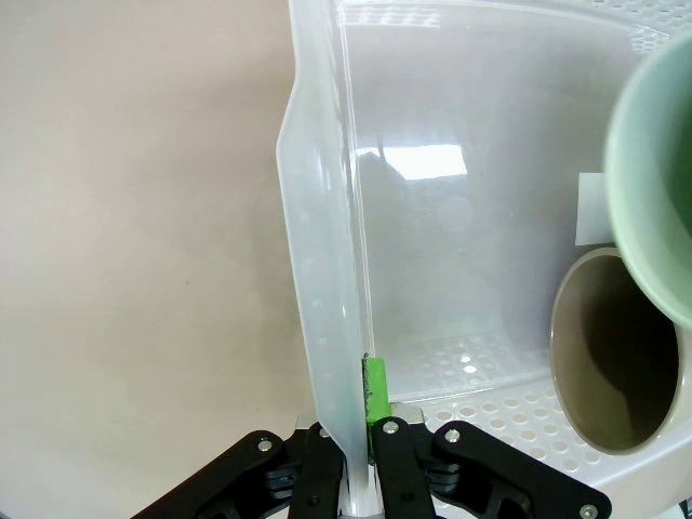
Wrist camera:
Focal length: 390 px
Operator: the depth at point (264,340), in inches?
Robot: approx. 7.1in
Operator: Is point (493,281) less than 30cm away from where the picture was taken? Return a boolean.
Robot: true
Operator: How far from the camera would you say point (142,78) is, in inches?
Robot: approx. 5.5in
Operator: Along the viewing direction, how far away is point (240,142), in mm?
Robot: approx. 152mm
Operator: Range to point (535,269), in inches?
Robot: approx. 7.1in
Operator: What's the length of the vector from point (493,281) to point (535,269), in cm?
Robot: approx. 2.5cm
